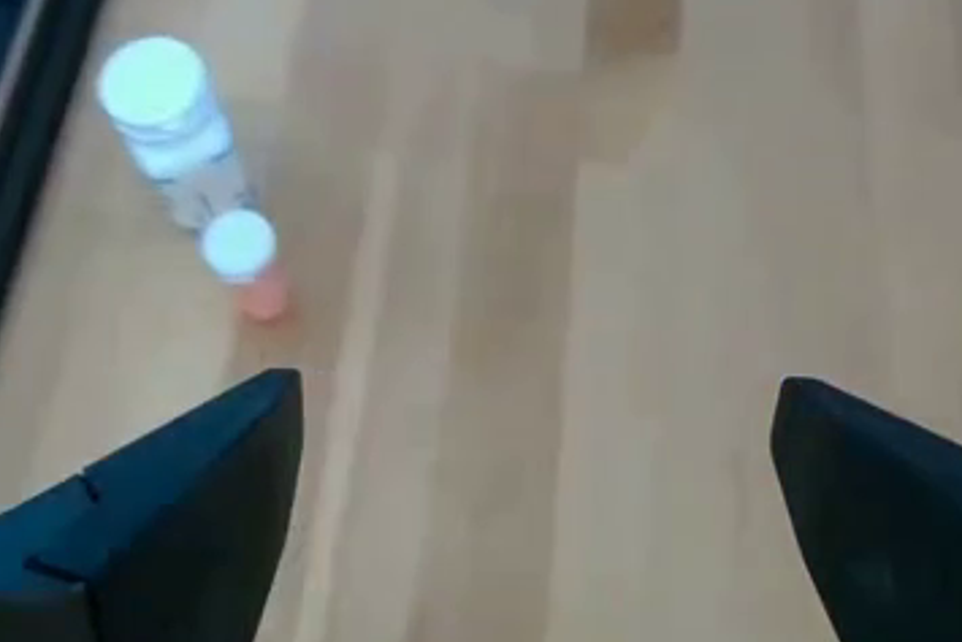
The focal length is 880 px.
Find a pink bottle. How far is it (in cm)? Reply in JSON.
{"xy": [242, 231], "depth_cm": 32.5}
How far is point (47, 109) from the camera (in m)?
0.403
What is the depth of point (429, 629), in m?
0.331
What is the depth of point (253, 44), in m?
0.431
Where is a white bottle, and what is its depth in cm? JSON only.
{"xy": [158, 93], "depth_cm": 32.2}
